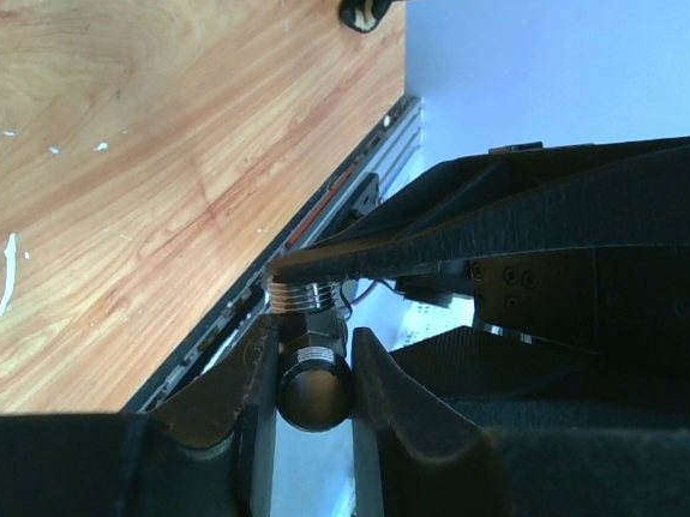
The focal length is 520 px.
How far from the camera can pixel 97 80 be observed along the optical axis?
227 mm

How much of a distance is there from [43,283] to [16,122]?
0.069 meters

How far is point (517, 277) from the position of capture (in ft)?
0.574

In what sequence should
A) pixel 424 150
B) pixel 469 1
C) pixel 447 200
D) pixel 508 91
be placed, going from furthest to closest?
pixel 424 150
pixel 508 91
pixel 469 1
pixel 447 200

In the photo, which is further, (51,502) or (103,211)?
(103,211)

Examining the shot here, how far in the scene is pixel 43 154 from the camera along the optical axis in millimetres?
208

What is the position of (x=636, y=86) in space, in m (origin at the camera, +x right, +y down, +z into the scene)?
(0.354, -0.209, 0.646)

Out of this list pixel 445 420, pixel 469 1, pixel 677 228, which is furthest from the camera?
pixel 469 1

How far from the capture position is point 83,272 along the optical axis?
0.239m

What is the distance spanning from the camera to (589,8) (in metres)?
0.617

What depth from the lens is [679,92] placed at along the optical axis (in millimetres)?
634

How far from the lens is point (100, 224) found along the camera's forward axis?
0.243 metres

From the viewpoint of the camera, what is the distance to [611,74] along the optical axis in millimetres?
649

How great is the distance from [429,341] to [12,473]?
15.6cm

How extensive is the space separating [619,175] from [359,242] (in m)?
0.066

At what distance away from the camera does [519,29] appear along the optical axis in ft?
2.158

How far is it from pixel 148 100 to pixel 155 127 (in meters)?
0.015

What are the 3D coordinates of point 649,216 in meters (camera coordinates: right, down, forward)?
(0.066, -0.009, 0.114)

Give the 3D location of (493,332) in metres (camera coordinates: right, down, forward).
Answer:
(0.053, 0.027, 0.188)

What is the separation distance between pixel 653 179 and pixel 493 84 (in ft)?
2.129

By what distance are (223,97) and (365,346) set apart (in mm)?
243

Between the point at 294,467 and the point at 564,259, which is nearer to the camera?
the point at 564,259

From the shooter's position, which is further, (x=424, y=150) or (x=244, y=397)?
(x=424, y=150)
